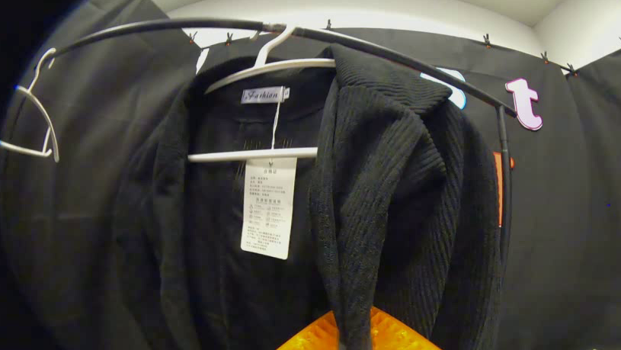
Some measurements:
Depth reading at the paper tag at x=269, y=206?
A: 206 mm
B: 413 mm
A
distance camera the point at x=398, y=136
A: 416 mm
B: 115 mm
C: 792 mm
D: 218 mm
B
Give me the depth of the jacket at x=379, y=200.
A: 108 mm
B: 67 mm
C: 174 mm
A
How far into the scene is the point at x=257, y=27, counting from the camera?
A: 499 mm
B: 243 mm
B
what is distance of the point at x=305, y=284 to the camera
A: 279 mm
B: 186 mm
B
